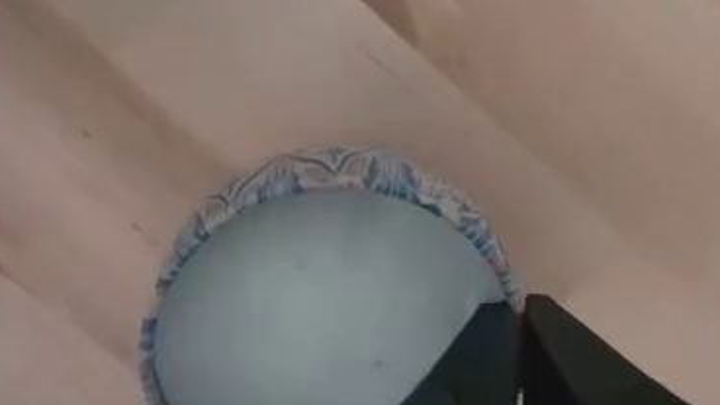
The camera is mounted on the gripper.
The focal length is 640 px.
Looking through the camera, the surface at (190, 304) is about 119 millimeters away.
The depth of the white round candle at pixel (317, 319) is 114 millimeters.
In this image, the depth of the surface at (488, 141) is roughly 127 millimeters.
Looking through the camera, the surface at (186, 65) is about 133 millimeters away.
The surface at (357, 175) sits 112 millimeters from the camera.
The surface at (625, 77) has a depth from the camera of 121 millimeters.
